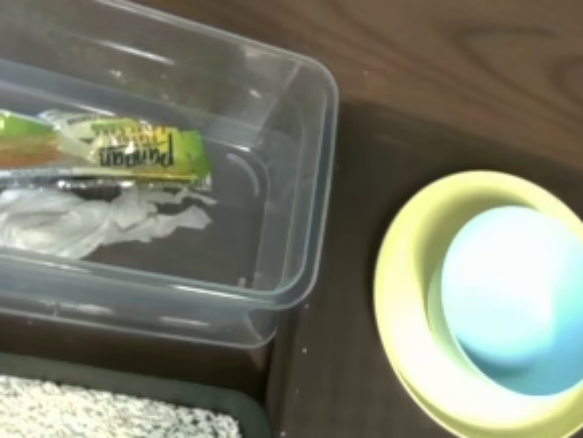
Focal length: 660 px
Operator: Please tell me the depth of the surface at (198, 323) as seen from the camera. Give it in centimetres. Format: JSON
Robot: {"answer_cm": 37.0}
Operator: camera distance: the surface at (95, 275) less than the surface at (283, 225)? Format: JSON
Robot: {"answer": true}
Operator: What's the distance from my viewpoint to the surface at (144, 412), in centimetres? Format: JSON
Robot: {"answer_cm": 35.9}
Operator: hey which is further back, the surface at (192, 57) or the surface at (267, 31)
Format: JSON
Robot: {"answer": "surface at (267, 31)"}
